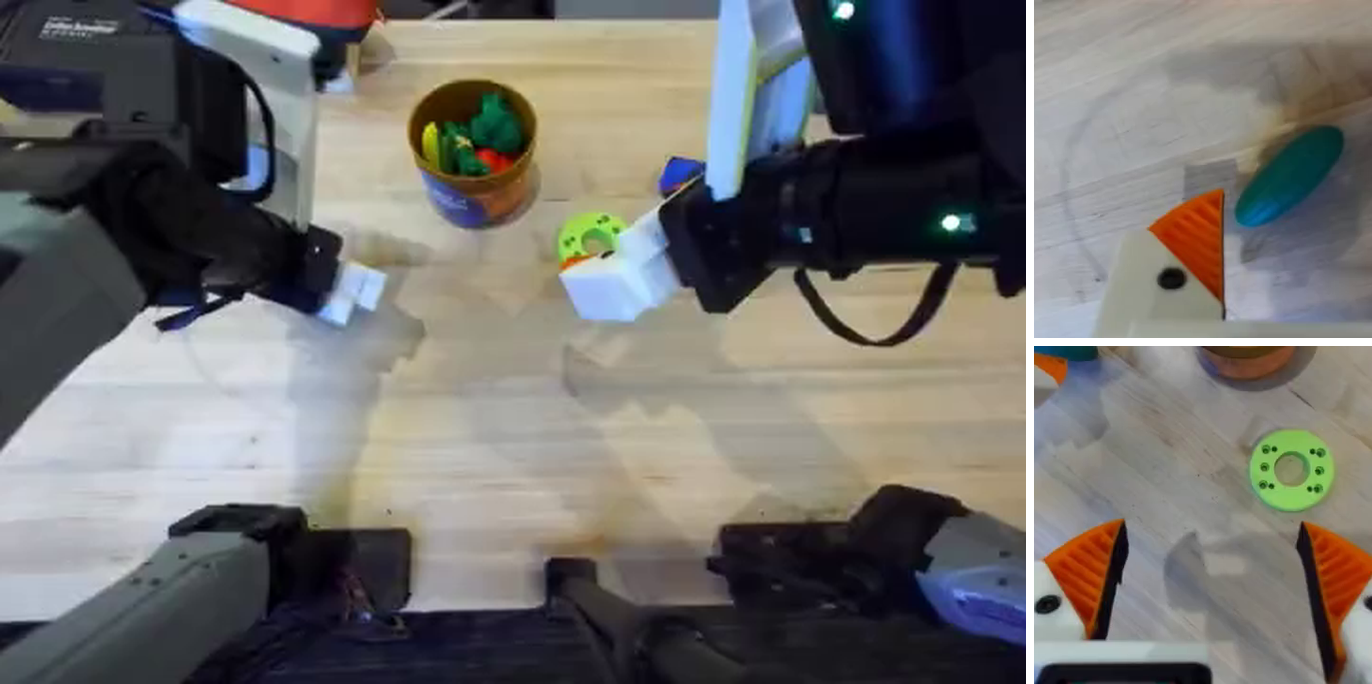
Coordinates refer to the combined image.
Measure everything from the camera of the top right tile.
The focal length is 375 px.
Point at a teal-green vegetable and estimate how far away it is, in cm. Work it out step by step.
Position in the image: (1291, 176)
Endpoints: (1237, 221), (1340, 130)
Size in pixels = sqrt((1340 - 1237)^2 + (221 - 130)^2) = 137 px
Physical size ≈ 8.9 cm
Distance = focal length * physical size / size in pixels = 375 * 8.9 / 137 = 24.4 cm
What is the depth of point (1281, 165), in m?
0.235
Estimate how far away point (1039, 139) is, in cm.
28.4
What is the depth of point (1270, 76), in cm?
25.3
